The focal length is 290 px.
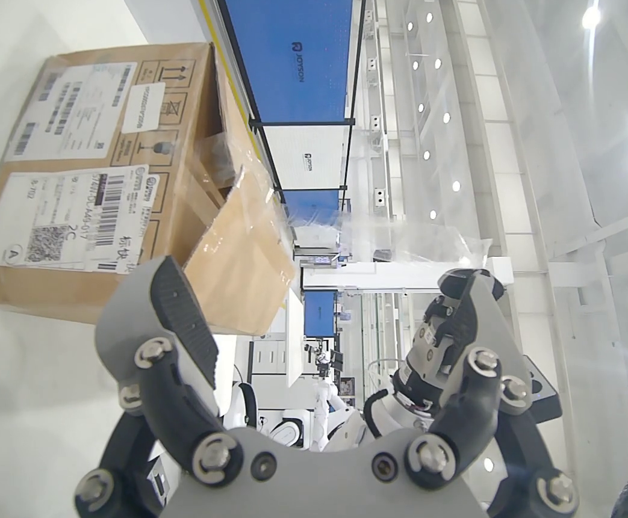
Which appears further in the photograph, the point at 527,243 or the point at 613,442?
the point at 527,243

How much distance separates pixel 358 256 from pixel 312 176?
114.54 inches

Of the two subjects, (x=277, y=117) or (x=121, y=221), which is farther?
(x=277, y=117)

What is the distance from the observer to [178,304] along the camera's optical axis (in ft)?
0.32

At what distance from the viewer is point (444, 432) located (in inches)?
2.41

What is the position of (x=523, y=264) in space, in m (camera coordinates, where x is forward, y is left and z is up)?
(4.732, -3.602, -0.091)

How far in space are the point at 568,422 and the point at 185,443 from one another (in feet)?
20.29

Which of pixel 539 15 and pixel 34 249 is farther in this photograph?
pixel 539 15

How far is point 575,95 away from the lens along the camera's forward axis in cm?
394.2

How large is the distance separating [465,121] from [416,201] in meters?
1.87

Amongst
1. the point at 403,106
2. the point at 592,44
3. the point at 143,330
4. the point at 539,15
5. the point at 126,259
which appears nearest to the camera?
the point at 143,330

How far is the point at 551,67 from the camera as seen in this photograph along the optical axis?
4.31 metres

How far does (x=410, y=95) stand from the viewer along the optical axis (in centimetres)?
675.4

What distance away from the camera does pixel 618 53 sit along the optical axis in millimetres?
3192

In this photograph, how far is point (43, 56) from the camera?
0.26 meters

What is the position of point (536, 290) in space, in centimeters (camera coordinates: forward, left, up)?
(463.7, -378.5, -53.2)

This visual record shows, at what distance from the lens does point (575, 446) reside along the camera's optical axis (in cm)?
384.6

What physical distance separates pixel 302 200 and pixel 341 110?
164.7 cm

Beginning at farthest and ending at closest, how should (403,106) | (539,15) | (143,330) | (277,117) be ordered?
(403,106), (539,15), (277,117), (143,330)

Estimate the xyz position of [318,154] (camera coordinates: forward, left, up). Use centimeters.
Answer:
(342.6, -6.2, 124.5)

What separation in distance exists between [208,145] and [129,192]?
0.235ft

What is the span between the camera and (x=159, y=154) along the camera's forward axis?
0.736 ft

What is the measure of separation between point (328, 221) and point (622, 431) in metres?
5.07
